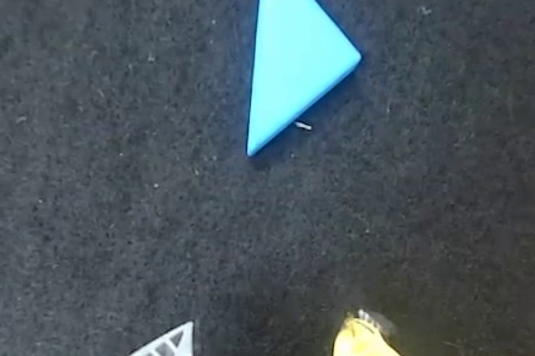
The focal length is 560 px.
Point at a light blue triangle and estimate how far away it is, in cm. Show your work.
Location: (293, 59)
Edge pixels: (253, 61), (353, 70)
Size in the image = √((353 - 253)² + (70 - 61)²) = 100 px
Real size ≈ 2.4 cm
Distance = focal length · real size / size in the image = 560 · 2.4 / 100 = 13.4 cm
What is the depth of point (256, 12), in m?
0.14
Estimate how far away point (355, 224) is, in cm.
14.0
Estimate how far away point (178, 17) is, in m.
0.14
